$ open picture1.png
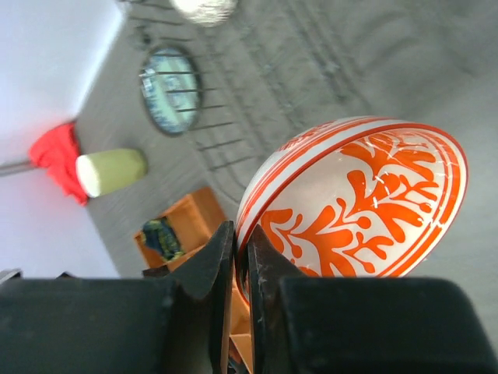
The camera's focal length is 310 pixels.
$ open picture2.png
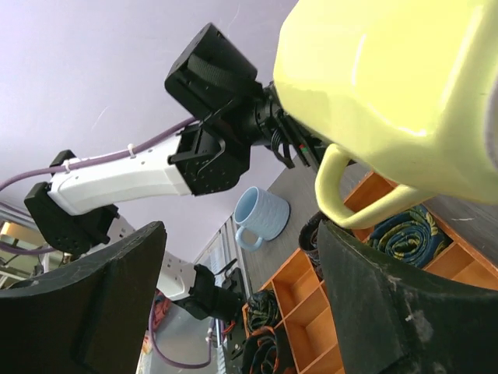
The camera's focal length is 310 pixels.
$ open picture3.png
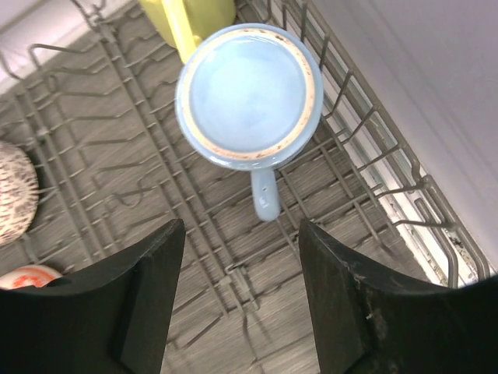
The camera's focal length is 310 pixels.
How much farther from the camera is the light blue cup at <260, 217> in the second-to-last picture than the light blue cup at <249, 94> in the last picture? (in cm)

43.8cm

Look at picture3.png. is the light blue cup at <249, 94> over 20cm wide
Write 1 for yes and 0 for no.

0

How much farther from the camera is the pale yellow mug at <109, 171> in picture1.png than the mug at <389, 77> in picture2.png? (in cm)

49.3cm

